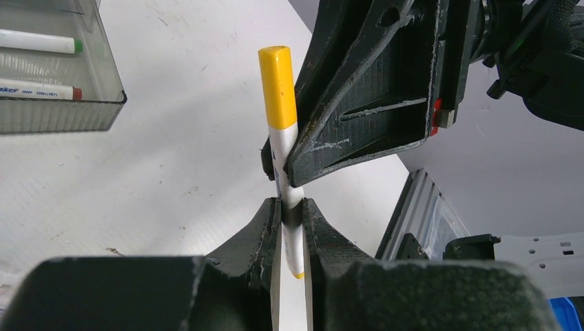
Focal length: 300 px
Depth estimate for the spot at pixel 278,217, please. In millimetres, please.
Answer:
116 mm
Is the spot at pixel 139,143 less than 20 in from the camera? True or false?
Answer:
True
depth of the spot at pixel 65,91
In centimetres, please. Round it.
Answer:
24 cm
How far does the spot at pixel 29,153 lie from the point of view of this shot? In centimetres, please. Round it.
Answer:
22 cm
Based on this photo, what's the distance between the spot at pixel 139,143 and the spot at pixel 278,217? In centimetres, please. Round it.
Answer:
22 cm
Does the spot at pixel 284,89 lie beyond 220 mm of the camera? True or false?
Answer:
False
